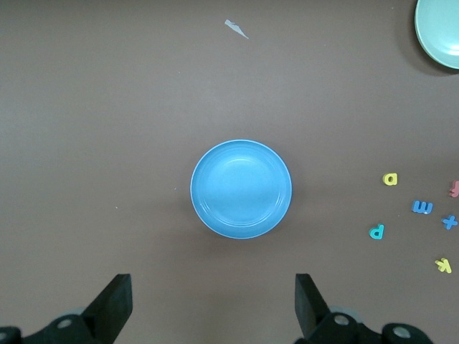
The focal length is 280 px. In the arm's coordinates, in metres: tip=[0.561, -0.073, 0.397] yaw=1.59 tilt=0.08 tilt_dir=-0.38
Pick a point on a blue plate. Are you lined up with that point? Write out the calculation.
Blue plate: pixel (241, 182)
Where the gripper would land: (232, 174)
Offset right in the picture ≈ 0.018 m
Offset up in the picture ≈ -0.016 m
Picture right, in the arm's axes = (cos(yaw), sin(yaw)) = (cos(1.59), sin(1.59)) = (-0.019, 1.000)
Picture up, in the arm's axes = (-sin(yaw), cos(yaw)) = (-1.000, -0.019)
Move = offset right × picture right + offset up × picture up = 0.018 × (-0.019, 1.000) + (-0.016) × (-1.000, -0.019) = (0.016, 0.018) m
Target = tip + move = (0.561, -0.073) + (0.016, 0.018) = (0.577, -0.055) m
Distance to move = √(0.016² + 0.018²) = 0.024 m
Lined up (within 0.02 m)? 0.024 ≥ 0.02, so no
